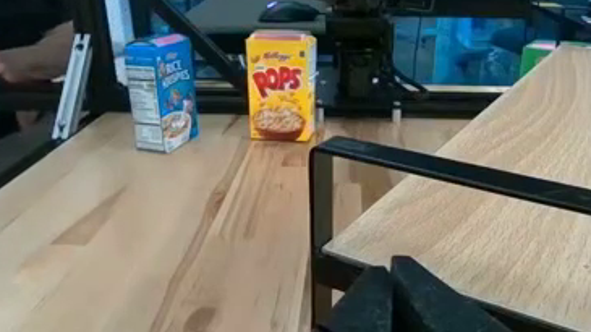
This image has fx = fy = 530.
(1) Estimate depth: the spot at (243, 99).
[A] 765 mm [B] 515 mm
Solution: A
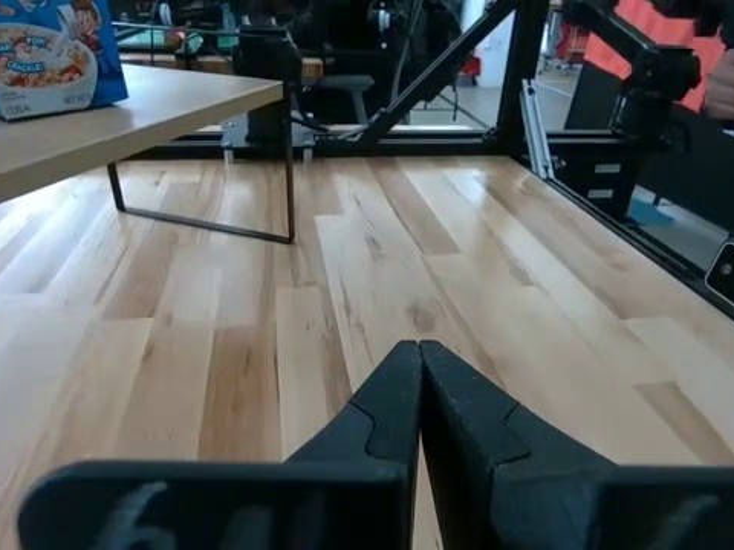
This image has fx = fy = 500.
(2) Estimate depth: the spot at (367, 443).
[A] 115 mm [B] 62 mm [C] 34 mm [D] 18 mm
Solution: B
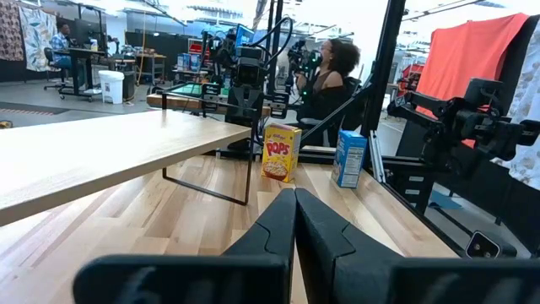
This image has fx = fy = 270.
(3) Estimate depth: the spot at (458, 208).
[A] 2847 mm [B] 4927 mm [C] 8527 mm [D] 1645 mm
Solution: A
